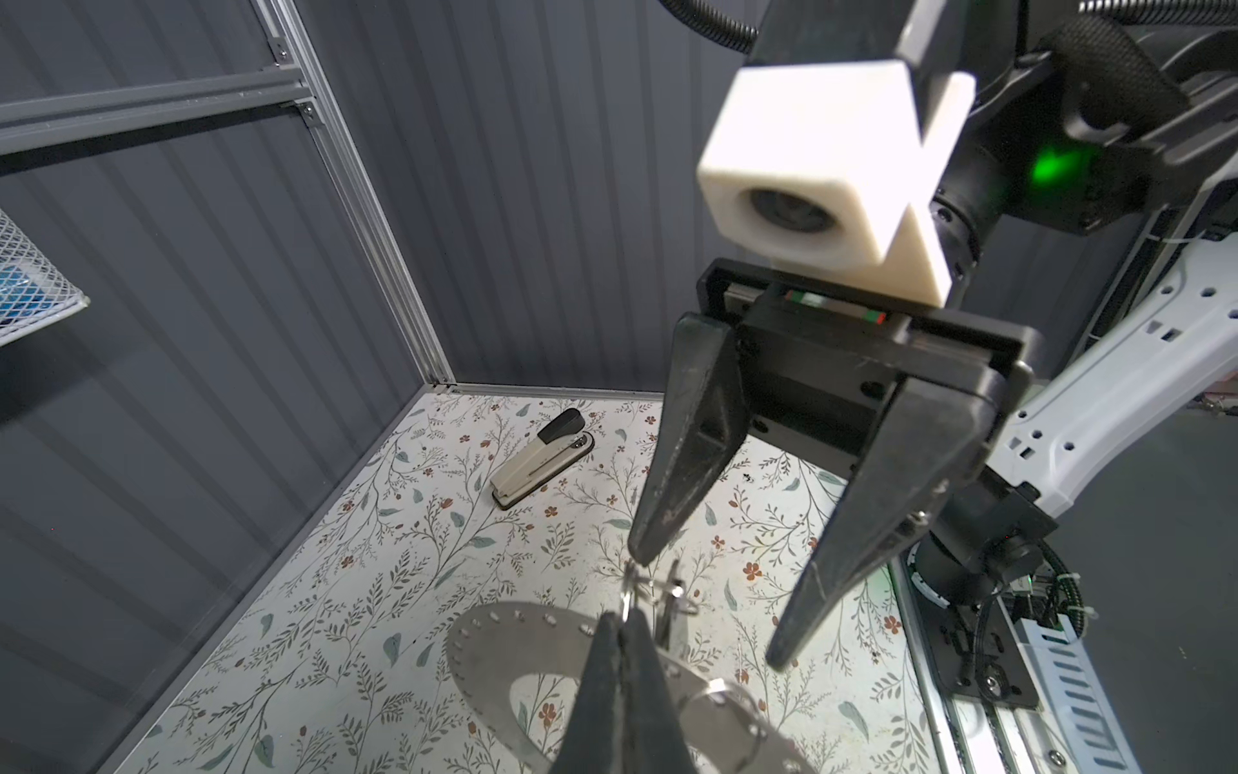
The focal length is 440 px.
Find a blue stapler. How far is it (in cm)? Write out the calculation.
Location: (542, 455)
Edges: (492, 490), (586, 425)
Span in pixels = √((586 − 492)² + (490 − 425)²) = 114 px
Physical span ≈ 14.6 cm
Depth = focal length × physical span / span in pixels = 440 × 14.6 / 114 = 56.4 cm
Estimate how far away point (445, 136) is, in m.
0.594
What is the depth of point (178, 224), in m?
0.462
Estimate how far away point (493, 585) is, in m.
0.490
